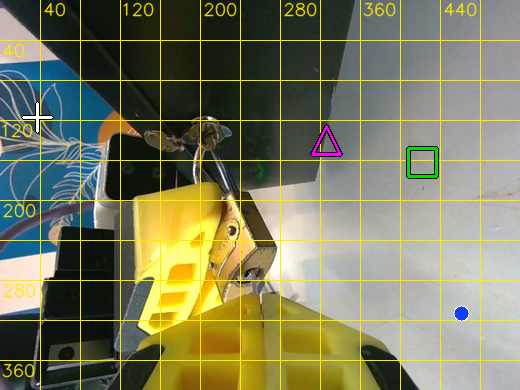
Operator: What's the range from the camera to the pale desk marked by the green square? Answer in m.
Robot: 0.142 metres
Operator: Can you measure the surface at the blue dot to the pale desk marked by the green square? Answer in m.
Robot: 0.065 metres
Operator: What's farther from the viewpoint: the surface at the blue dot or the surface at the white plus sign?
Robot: the surface at the white plus sign
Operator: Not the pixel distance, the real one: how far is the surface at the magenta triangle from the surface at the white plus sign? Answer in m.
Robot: 0.696 metres
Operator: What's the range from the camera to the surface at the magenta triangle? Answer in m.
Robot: 0.248 metres
